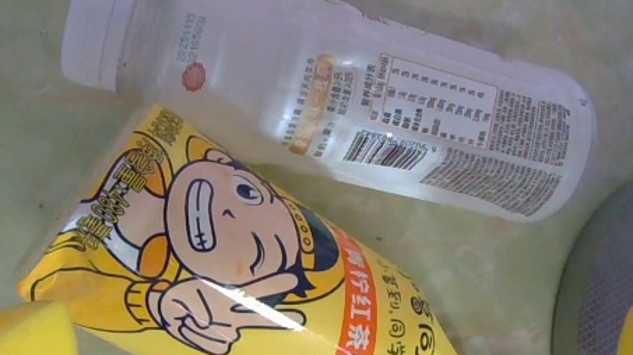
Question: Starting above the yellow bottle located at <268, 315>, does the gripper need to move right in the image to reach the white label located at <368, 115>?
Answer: Yes

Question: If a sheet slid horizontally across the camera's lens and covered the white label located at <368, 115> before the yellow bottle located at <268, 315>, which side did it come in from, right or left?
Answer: Right

